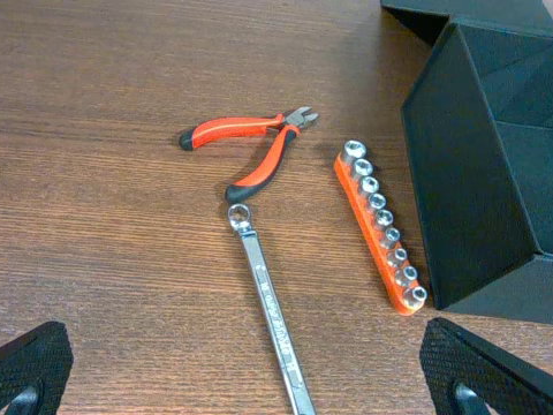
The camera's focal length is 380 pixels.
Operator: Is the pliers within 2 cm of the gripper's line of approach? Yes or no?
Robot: No.
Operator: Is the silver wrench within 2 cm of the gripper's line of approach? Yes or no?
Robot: No.
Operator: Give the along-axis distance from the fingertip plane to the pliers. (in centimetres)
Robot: About 22.2 cm.
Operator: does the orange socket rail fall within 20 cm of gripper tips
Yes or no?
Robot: Yes.
